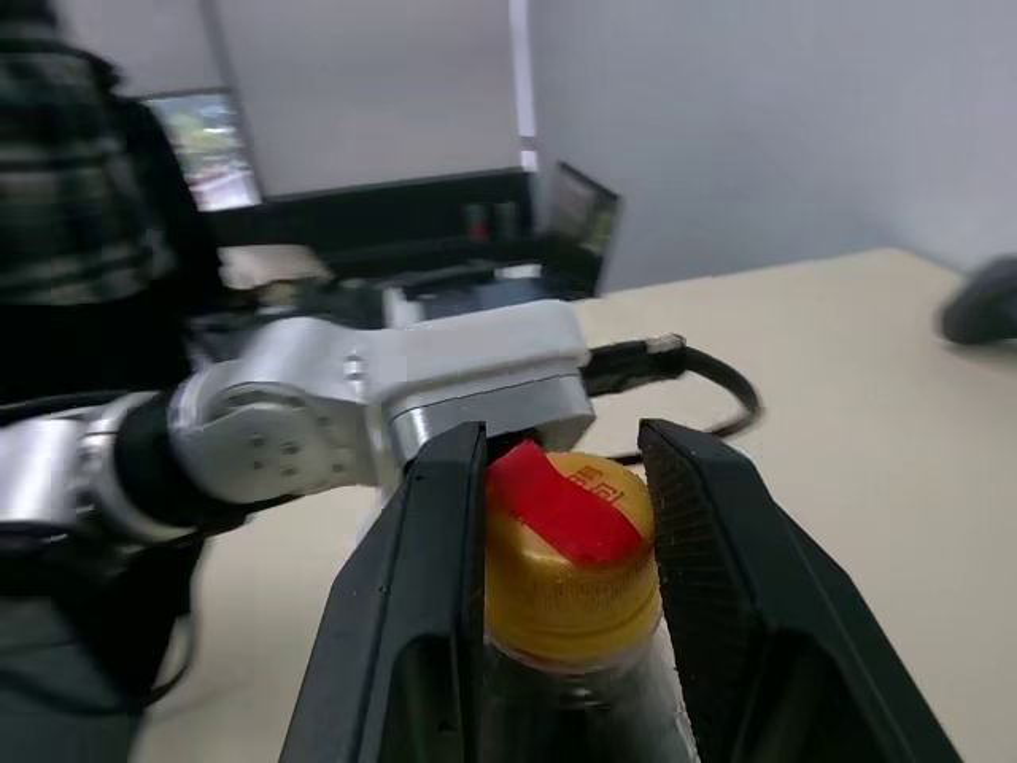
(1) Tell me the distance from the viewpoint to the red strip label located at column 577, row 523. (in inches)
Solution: The distance from the camera to the red strip label located at column 577, row 523 is 3.5 in.
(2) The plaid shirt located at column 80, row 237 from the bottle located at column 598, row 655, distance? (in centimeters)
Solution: The 3D distance between the plaid shirt located at column 80, row 237 and the bottle located at column 598, row 655 comes to 98.9 cm.
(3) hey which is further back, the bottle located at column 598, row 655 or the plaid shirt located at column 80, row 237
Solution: Ranking the bottle located at column 598, row 655 and the plaid shirt located at column 80, row 237 by depth, the farther comes out as the plaid shirt.
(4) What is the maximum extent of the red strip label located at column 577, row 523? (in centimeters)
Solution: In the real world, the longest dimension of the red strip label located at column 577, row 523 is about 2.4 cm.
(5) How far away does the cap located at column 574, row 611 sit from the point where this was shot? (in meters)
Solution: The cap located at column 574, row 611 appears at a camera distance of 0.088 m.
